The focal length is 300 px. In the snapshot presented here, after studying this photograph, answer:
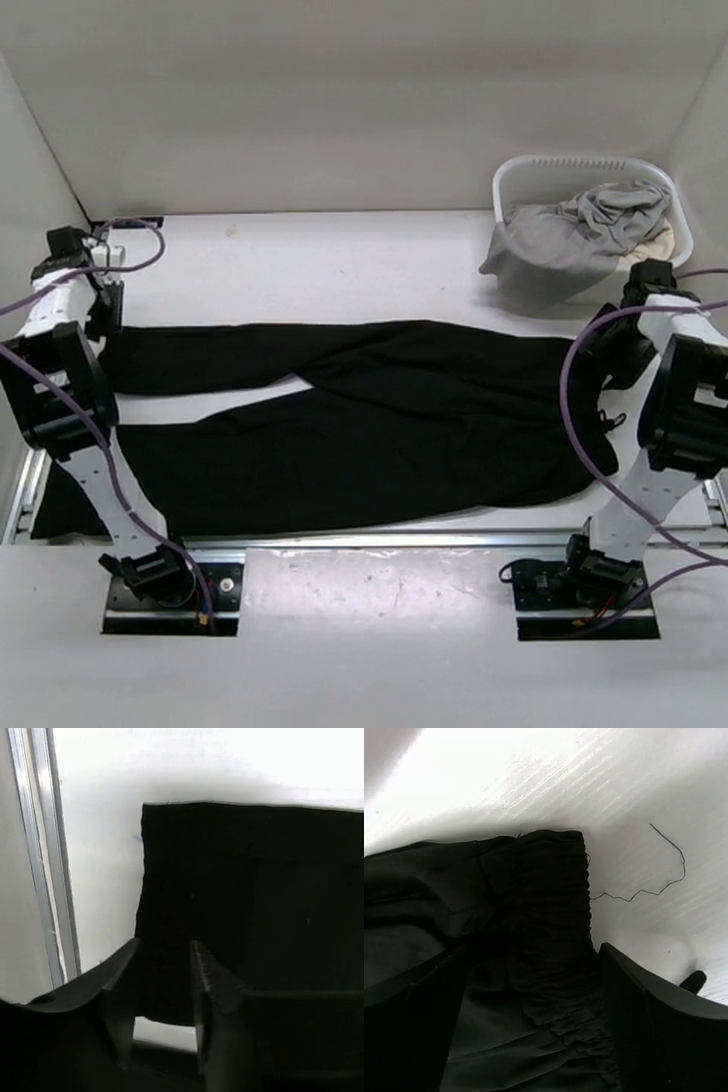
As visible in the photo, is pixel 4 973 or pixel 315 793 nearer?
pixel 315 793

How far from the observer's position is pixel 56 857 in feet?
0.676

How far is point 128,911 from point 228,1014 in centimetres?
17.5

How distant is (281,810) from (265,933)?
77mm

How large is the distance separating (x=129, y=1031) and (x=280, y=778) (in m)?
0.143

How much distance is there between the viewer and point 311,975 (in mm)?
203

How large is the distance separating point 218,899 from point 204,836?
41mm

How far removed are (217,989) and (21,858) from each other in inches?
7.72

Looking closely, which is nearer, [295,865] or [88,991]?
[88,991]

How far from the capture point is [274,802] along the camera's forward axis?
6.40 inches

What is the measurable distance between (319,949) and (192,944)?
105mm

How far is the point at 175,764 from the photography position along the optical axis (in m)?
0.164

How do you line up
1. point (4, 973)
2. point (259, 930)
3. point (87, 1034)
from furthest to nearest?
point (4, 973), point (259, 930), point (87, 1034)

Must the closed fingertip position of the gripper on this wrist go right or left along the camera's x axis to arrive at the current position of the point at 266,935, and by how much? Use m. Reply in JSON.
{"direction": "right", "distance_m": 0.064}

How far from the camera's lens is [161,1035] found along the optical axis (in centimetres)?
26.2

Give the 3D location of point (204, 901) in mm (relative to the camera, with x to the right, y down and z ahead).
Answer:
(14, -6, 193)

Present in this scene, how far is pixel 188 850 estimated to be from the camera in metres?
0.182

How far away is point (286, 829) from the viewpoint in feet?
0.543

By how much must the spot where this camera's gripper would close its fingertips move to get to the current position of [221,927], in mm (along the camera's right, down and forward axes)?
(35, -6, 50)

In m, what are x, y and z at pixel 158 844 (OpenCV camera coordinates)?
(-0.014, -0.040, 0.184)

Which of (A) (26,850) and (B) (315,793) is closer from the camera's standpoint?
(B) (315,793)

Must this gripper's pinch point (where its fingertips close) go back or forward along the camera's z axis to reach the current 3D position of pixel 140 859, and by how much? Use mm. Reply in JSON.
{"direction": "forward", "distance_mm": 43}

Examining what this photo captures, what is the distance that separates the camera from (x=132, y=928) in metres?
0.217

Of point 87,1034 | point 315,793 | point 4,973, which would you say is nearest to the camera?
point 87,1034

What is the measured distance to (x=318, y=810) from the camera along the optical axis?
159mm

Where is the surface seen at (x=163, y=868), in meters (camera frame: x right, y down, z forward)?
(-0.012, -0.026, 0.189)

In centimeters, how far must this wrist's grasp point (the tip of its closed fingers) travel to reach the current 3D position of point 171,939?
5.7
